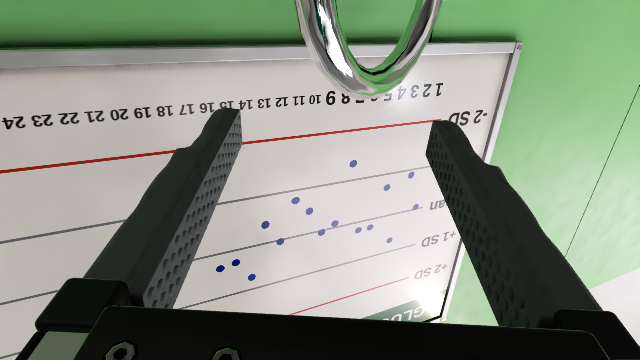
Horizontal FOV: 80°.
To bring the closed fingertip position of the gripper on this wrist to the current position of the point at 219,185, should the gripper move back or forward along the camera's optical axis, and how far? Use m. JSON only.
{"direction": "back", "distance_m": 0.033}

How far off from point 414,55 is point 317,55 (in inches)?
5.10

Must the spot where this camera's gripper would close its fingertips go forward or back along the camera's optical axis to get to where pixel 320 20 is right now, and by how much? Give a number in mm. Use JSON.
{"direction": "forward", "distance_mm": 39}

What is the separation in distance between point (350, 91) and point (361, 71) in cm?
1.5

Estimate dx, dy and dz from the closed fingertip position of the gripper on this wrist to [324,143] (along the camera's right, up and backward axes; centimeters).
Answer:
(-0.1, 2.1, -27.5)

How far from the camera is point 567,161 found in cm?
68.9

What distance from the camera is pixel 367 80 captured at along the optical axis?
264mm

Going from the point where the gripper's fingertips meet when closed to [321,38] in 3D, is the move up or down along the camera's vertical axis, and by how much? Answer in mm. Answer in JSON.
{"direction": "up", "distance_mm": 58}

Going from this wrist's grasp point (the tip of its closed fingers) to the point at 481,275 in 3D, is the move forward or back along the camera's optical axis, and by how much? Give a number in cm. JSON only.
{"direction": "back", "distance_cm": 6.1}

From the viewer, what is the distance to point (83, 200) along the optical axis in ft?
1.166

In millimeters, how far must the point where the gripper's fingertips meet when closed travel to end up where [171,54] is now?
227

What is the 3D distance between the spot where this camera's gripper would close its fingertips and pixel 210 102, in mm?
234

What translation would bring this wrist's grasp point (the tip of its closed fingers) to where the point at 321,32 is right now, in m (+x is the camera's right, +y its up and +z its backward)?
(-0.006, 0.060, -0.044)

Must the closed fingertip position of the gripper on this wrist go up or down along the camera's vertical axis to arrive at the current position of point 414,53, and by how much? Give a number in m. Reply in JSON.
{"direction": "up", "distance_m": 0.085}

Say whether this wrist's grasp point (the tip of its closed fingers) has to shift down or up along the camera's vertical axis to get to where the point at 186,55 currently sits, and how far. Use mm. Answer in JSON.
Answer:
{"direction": "up", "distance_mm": 87}

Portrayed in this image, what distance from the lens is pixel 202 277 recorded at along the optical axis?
45.1 cm

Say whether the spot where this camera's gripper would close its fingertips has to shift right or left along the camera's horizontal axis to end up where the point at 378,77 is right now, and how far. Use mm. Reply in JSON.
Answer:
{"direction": "right", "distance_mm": 36}

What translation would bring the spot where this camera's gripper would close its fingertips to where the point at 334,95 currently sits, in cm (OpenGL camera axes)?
(0.9, 7.2, -25.3)

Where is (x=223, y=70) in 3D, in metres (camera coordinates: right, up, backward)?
(-0.090, 0.102, -0.358)

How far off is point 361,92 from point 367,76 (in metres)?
0.011
